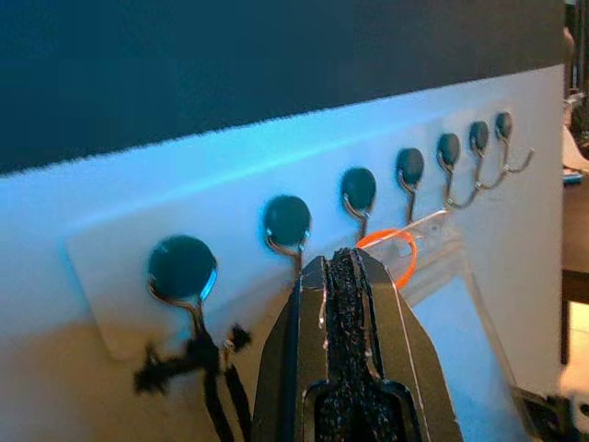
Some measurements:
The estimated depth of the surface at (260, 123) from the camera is 4.9 inches.
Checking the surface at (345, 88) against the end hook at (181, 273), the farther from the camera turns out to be the surface at (345, 88).
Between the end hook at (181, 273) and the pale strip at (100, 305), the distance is 0.8 inches.
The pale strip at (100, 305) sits 3.7 inches from the camera.
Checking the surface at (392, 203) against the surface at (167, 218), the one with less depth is the surface at (167, 218).
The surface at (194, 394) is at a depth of 4.4 inches.
